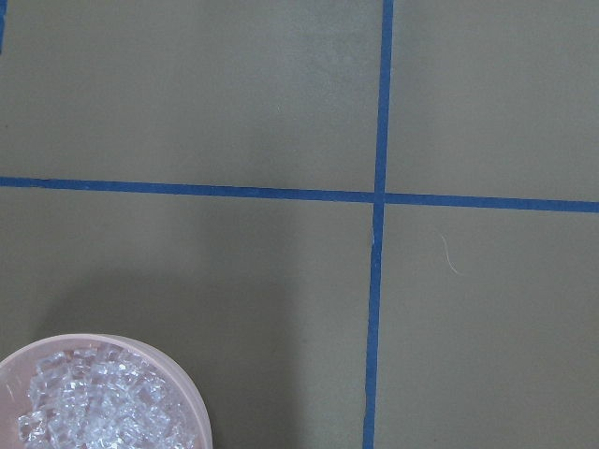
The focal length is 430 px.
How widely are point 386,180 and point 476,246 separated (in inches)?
4.15

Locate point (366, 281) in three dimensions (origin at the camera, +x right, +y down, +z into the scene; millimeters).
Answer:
(63, 55, 412)

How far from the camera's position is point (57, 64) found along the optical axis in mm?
448

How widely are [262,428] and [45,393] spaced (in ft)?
0.636

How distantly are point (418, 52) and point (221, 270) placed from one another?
0.944ft

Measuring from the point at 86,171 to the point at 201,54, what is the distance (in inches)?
6.54

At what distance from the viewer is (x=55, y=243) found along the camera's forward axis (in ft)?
1.428

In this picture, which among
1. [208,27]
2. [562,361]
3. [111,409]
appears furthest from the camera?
[208,27]

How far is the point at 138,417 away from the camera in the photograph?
0.371 metres

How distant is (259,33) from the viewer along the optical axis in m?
0.435

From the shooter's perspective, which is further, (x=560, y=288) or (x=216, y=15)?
(x=216, y=15)

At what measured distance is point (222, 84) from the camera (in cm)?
43.4

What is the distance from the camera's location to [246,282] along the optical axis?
420 mm

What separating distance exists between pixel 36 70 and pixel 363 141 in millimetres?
347

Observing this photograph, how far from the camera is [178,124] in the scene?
435mm

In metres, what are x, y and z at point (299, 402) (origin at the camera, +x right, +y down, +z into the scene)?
(-0.002, 0.170, 0.409)

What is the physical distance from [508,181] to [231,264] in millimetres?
276

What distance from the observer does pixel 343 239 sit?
1.366 feet

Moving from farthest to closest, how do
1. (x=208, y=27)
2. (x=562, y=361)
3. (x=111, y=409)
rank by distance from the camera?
1. (x=208, y=27)
2. (x=562, y=361)
3. (x=111, y=409)

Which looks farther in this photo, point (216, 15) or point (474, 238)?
point (216, 15)

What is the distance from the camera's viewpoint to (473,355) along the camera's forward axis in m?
0.401

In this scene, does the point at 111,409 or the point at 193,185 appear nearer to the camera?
the point at 111,409

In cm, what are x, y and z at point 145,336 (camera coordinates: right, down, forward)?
(-15.1, 11.1, 42.3)
